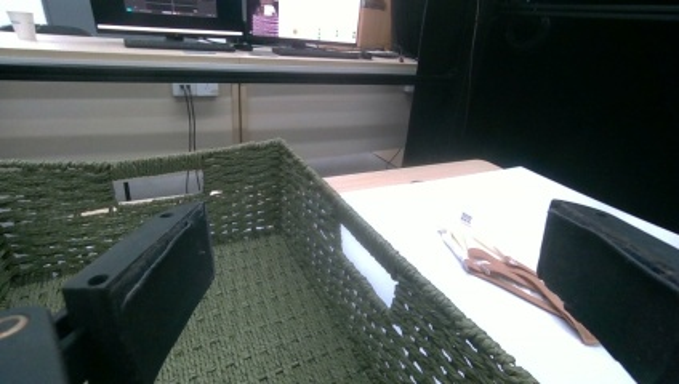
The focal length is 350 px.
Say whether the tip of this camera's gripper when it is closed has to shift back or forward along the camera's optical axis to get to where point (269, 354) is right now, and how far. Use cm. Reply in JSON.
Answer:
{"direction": "forward", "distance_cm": 15.6}

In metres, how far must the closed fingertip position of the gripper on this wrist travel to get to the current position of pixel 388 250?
0.111

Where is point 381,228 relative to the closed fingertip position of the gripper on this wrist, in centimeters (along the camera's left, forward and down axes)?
(-4.7, 35.2, 4.0)

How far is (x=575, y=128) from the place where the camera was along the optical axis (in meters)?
1.111

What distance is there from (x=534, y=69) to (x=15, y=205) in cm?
143.7

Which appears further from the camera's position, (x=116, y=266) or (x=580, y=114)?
(x=580, y=114)

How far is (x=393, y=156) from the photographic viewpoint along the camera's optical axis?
7.649 feet

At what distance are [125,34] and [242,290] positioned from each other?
1.638 m

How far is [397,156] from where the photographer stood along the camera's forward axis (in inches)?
89.40

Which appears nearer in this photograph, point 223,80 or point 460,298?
point 460,298

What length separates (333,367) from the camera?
0.874 ft

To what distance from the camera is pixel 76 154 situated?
129.1cm

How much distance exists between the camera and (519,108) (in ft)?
4.328

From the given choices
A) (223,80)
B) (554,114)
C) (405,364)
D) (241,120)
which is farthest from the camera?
(241,120)

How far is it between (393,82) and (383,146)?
64.6 cm

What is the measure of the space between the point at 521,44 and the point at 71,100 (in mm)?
1637

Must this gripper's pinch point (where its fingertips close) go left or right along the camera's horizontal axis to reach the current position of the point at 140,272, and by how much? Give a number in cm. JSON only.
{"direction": "left", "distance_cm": 4.7}

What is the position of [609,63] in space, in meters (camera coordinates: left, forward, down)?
(-0.783, 1.001, -0.375)

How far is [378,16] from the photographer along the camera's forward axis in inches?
84.50

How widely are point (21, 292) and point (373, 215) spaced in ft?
1.259

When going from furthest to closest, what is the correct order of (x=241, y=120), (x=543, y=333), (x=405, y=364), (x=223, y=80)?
(x=241, y=120) → (x=223, y=80) → (x=543, y=333) → (x=405, y=364)

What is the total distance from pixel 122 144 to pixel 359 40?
4.166 feet

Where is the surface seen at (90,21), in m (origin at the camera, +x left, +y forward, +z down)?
(1.093, 1.511, -0.750)

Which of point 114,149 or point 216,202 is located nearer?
point 216,202

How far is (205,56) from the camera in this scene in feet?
4.427

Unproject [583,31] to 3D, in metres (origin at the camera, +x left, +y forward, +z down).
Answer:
(-0.756, 1.068, -0.500)

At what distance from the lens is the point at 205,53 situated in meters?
1.444
